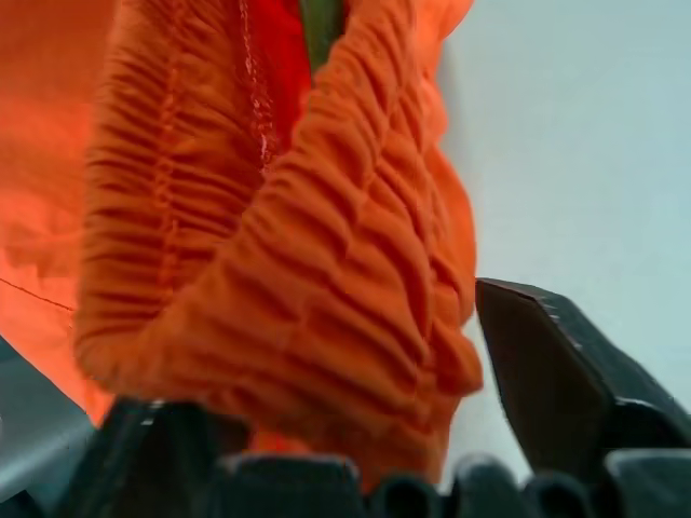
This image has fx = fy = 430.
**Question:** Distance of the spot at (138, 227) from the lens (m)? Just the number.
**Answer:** 0.070

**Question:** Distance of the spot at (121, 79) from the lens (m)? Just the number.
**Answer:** 0.077

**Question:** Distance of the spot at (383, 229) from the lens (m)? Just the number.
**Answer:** 0.065

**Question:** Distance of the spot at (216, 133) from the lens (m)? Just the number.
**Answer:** 0.083

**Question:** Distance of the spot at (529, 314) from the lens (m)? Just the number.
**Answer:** 0.074

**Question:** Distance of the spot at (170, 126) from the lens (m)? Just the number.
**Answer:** 0.078

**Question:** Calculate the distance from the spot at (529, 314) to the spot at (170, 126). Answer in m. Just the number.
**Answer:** 0.073

